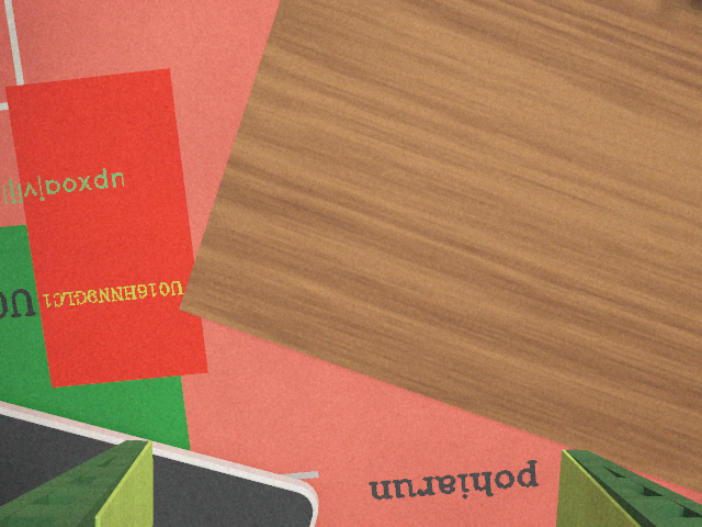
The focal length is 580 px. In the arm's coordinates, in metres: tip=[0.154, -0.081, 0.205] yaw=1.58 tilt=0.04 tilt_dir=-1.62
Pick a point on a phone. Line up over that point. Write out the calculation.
Phone: pixel (55, 445)
Where the gripper would land: (347, 333)
Offset right in the image ≈ -0.114 m
Offset up in the image ≈ -0.048 m
Image right, in the arm's axes = (cos(yaw), sin(yaw)) = (cos(1.58), sin(1.58)) = (-0.009, 1.000)
Image up, in the arm's axes = (-sin(yaw), cos(yaw)) = (-1.000, -0.009)
Move = offset right × image right + offset up × image up = -0.114 × (-0.009, 1.000) + (-0.048) × (-1.000, -0.009) = (0.049, -0.114) m
New position = tip + move = (0.154, -0.081) + (0.049, -0.114) = (0.203, -0.195) m
Length of the move = √(0.049² + (-0.114)²) = 0.124 m
Lined up before the move (within 0.02 m)? 0.124 ≥ 0.02, so no
